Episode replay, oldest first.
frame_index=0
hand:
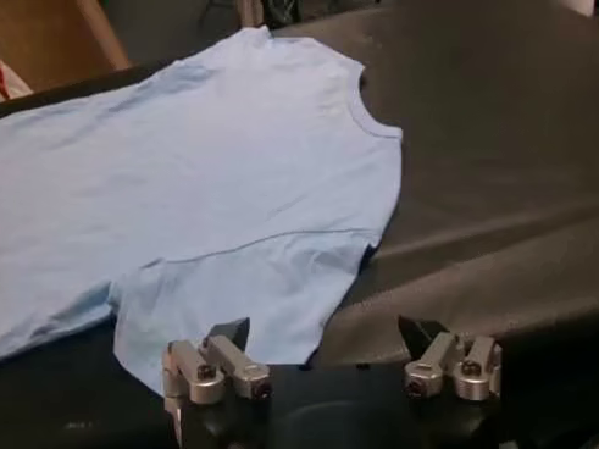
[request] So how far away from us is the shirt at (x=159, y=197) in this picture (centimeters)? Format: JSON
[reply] {"result_cm": 37.0}
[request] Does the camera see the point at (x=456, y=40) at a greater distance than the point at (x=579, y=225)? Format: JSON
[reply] {"result": true}
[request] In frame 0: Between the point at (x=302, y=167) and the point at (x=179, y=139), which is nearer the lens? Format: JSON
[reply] {"result": "point at (x=302, y=167)"}
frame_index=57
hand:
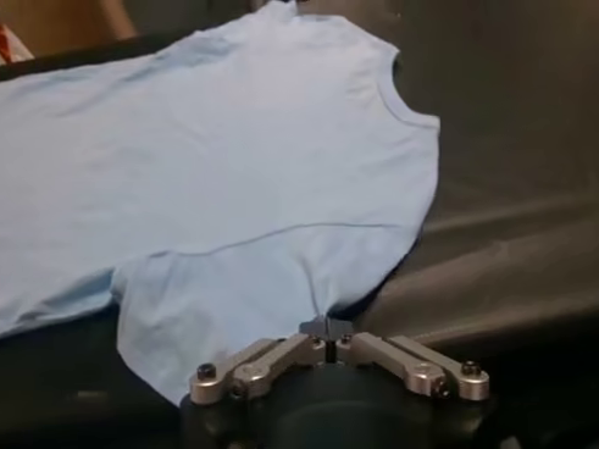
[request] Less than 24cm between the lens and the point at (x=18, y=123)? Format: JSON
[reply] {"result": false}
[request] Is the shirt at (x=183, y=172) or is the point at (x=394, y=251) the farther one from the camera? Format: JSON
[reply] {"result": "shirt at (x=183, y=172)"}
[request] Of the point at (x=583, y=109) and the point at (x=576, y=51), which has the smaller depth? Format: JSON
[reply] {"result": "point at (x=583, y=109)"}
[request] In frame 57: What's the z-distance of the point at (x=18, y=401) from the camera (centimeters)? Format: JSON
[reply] {"result_cm": 25.4}
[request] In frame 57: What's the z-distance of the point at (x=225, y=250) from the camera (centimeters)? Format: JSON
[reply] {"result_cm": 29.9}
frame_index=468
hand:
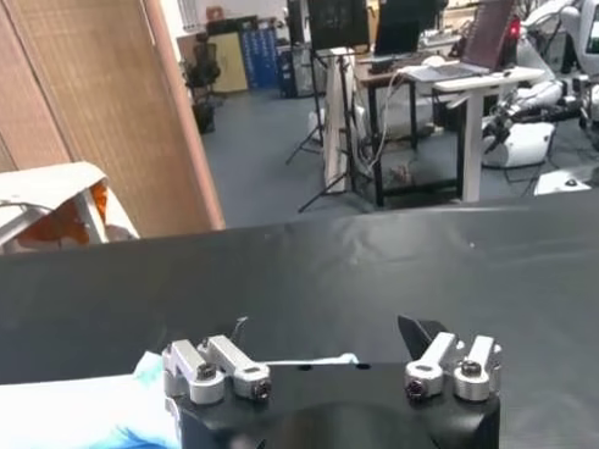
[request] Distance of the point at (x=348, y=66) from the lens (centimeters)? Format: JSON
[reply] {"result_cm": 214.4}
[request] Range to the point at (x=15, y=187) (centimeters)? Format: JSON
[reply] {"result_cm": 103.7}
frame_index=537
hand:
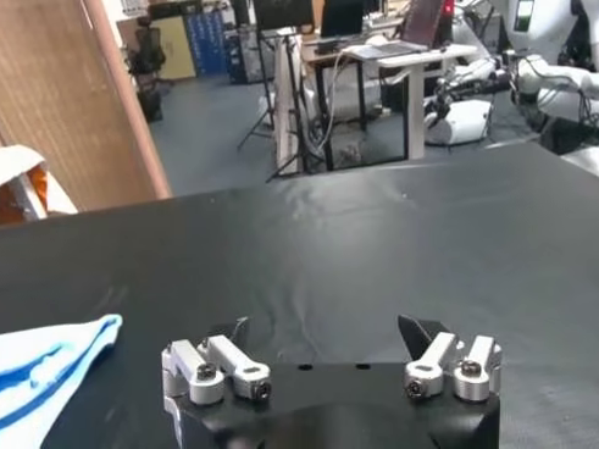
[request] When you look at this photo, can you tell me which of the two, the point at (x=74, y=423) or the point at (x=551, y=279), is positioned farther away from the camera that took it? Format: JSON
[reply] {"result": "point at (x=551, y=279)"}
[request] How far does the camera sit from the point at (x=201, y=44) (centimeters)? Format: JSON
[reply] {"result_cm": 620.7}
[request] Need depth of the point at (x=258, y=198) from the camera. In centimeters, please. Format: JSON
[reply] {"result_cm": 60.0}
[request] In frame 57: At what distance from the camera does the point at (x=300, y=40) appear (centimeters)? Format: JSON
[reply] {"result_cm": 52.7}
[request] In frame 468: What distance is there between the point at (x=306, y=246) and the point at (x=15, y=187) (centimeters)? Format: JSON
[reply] {"result_cm": 89.1}
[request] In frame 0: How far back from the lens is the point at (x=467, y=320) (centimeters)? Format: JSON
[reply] {"result_cm": 24.7}
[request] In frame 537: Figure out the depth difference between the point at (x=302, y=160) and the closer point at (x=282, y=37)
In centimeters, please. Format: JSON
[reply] {"result_cm": 33.7}
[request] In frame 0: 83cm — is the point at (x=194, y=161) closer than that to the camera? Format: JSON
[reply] {"result": true}
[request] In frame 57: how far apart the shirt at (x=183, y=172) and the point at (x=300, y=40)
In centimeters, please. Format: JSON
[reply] {"result_cm": 26.6}
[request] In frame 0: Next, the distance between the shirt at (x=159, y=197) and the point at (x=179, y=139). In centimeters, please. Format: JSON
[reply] {"result_cm": 8.8}
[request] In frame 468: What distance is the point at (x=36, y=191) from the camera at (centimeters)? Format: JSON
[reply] {"result_cm": 102.2}
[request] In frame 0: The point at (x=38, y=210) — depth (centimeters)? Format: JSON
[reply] {"result_cm": 37.9}
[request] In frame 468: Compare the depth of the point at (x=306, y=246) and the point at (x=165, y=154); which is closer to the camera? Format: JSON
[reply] {"result": "point at (x=306, y=246)"}
